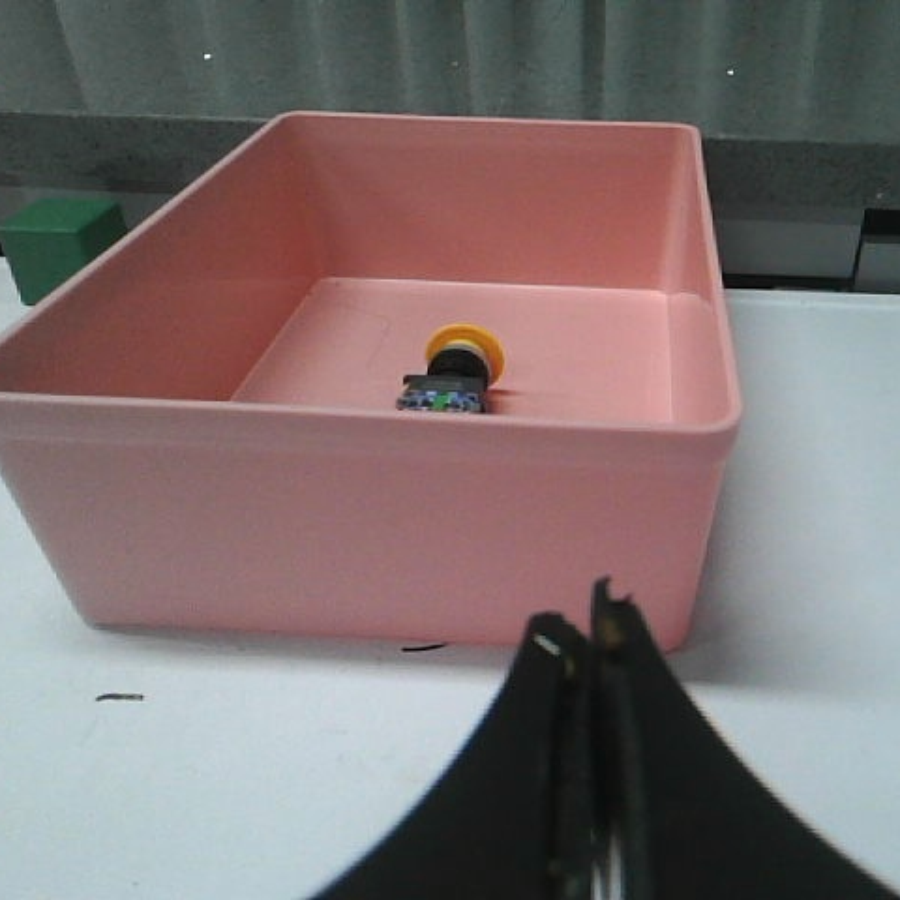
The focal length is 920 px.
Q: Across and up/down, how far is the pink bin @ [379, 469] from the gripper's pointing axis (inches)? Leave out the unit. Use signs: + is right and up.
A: (-2.4, -1.5)
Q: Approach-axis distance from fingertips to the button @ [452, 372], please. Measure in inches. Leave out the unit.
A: 12.3
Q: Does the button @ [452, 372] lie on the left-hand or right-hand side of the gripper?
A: left
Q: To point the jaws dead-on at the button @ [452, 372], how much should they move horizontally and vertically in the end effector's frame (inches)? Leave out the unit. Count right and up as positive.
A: (-2.3, -2.2)
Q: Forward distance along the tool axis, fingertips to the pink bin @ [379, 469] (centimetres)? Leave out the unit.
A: 15.8
